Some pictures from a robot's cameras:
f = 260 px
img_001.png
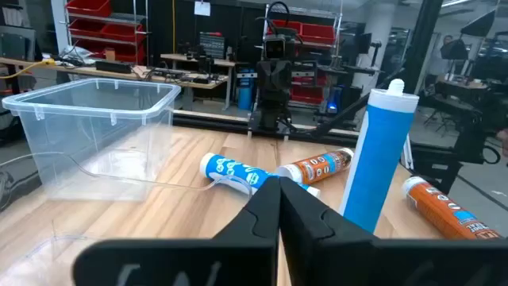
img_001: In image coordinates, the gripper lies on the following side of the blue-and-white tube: left.
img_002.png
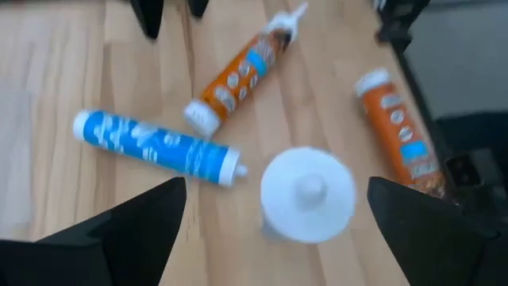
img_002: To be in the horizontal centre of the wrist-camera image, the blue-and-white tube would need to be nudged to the right.
